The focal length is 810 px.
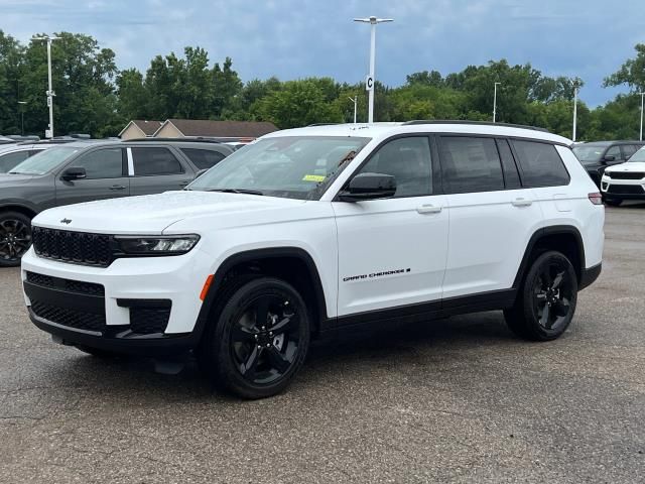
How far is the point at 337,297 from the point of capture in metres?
5.34

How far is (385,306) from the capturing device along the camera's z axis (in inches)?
222

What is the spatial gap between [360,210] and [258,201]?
69cm

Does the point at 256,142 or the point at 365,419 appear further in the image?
the point at 256,142

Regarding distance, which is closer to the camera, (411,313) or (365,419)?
(365,419)

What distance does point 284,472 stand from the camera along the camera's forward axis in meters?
4.01

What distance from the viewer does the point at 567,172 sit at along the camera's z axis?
711 cm

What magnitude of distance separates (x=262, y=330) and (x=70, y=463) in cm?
142

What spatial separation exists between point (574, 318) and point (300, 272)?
146 inches

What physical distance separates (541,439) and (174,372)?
2.14 metres

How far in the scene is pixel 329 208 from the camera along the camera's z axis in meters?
5.34

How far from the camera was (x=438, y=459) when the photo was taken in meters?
4.20

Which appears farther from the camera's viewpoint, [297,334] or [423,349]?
[423,349]

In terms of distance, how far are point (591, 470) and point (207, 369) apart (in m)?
2.24

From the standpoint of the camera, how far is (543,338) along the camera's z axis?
6785 millimetres

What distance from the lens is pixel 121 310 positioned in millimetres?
4621

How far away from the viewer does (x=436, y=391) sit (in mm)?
5328

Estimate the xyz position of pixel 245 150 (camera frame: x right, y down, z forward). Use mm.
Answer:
(-623, -737, 6559)

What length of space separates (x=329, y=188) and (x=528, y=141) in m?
2.30

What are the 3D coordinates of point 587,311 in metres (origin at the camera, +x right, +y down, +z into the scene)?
(2.68, 0.70, 8.22)

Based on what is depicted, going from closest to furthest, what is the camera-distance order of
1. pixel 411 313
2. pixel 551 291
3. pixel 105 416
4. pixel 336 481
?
pixel 336 481, pixel 105 416, pixel 411 313, pixel 551 291

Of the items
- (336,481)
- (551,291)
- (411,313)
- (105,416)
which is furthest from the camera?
(551,291)

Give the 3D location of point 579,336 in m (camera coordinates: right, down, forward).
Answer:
(2.25, 0.82, 7.09)
